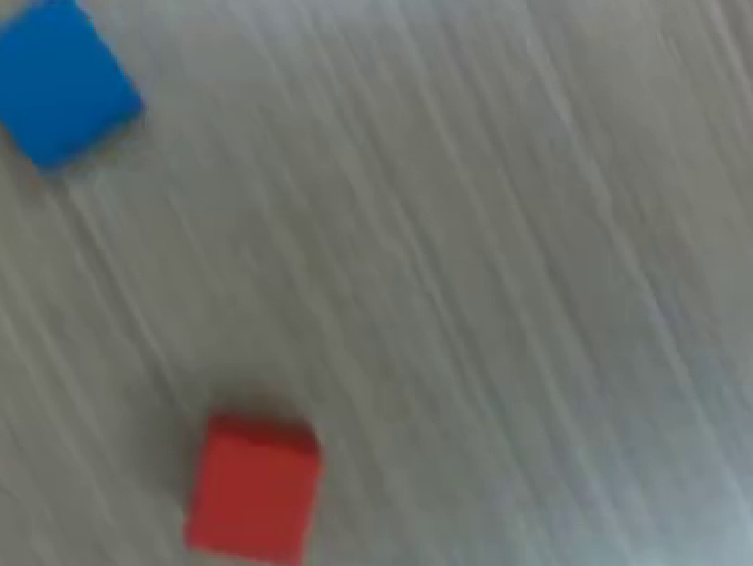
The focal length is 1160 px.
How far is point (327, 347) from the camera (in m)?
0.263
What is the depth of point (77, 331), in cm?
26.2
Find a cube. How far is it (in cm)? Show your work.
Position in the image: (44, 73)
Endpoints: (9, 19), (93, 142)
Size in the image = √((93 - 9)² + (142 - 19)²) = 149 px
True size ≈ 2.8 cm
Depth = focal length · true size / size in the image = 1160 · 2.8 / 149 = 21.8 cm
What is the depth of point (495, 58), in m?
0.252
